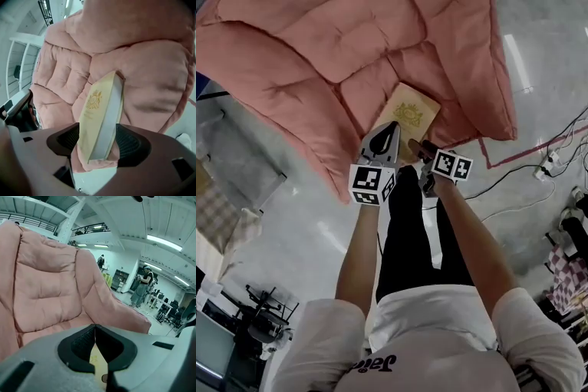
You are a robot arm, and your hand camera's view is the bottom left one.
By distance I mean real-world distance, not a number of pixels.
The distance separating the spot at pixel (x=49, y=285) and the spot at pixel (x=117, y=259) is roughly 165.6 in.
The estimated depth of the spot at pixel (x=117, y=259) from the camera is 142.8 in.
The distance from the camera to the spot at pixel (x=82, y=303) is 15.6 in.
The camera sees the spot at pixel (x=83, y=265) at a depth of 16.0 in.
